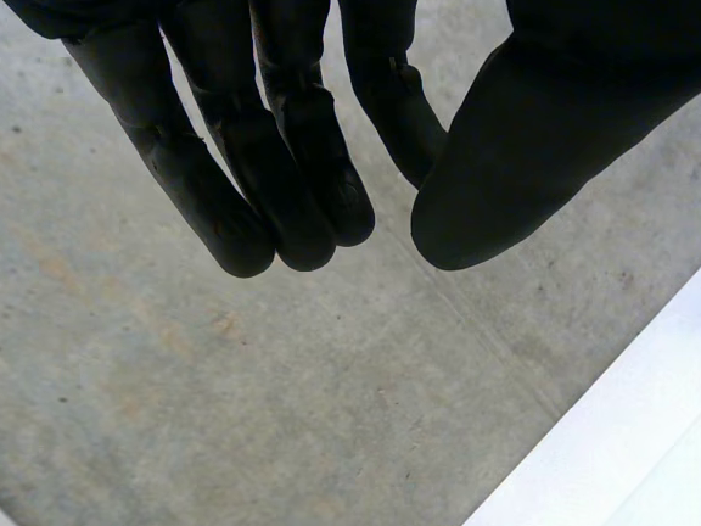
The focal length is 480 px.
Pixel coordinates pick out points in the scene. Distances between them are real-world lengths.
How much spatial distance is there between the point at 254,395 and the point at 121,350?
169 millimetres

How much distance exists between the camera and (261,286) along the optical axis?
60.2cm

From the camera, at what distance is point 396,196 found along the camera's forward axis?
0.637 meters

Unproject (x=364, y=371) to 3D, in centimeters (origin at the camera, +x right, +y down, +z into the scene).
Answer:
(1.8, 14.3, 62.1)

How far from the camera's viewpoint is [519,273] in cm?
66.3

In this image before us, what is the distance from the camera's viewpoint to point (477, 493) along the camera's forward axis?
637mm

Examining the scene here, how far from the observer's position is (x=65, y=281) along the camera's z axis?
1.849 ft

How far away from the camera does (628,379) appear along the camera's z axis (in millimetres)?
652

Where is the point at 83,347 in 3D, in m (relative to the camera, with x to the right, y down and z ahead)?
(-0.316, 0.100, 0.565)

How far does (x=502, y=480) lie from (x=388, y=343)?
25.0 cm

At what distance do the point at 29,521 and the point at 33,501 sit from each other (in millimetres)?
24

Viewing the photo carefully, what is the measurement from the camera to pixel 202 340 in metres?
0.588

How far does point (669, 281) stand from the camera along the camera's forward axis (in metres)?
0.702

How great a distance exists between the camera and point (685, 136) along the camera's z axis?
0.721m

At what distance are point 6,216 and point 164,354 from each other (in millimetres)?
240

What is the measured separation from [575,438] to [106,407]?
0.605 m

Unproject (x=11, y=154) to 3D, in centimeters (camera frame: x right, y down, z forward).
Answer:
(-39.1, -12.6, 55.7)

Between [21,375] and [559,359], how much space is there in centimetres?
68.8
